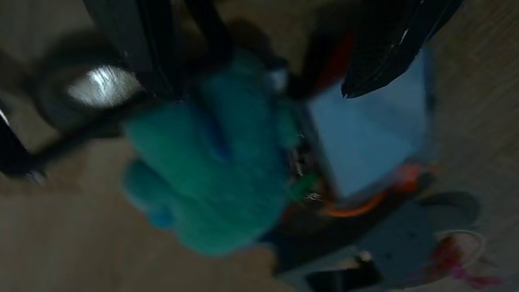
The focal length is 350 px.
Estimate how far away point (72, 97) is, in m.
0.147
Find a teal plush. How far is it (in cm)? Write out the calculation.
Position in the image: (219, 201)
Endpoints: (144, 211), (292, 116)
Size in pixels = √((292 − 144)² + (211 − 116)²) = 176 px
Actual size ≈ 7.7 cm
Distance = focal length × actual size ÷ size in pixels = 350 × 7.7 ÷ 176 = 15.3 cm
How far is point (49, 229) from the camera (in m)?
0.211
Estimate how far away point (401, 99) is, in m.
0.154
